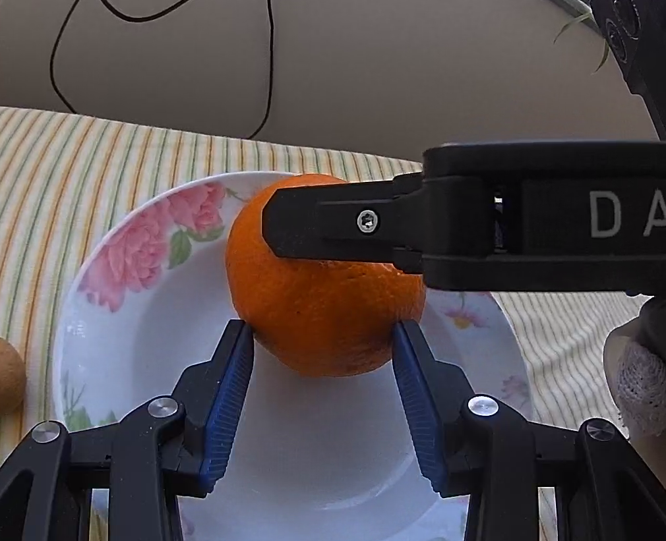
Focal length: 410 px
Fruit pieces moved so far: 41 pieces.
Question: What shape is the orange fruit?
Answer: Round, like a ball

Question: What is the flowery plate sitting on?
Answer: The plate is sitting on a striped cloth.

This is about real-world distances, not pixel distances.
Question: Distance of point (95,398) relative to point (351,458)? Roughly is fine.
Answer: About 9 cm.

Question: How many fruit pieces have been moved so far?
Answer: So far, 41 pieces have been moved.

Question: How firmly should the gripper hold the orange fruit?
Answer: Gently, without crushing it

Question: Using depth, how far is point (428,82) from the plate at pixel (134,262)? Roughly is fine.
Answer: About 41 cm.

